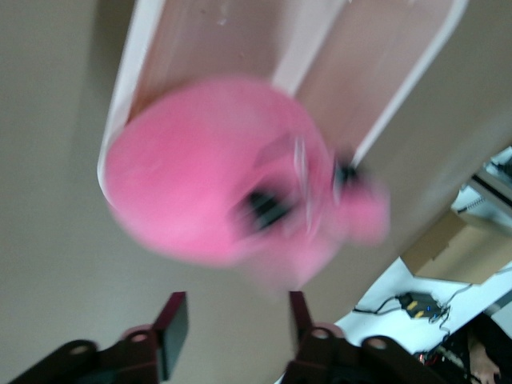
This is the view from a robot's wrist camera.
The end effector reaches the pink toy near [219, 172] with its fingertips after moving 0.7 inches to the left, 2.6 inches up and 3.5 inches forward.
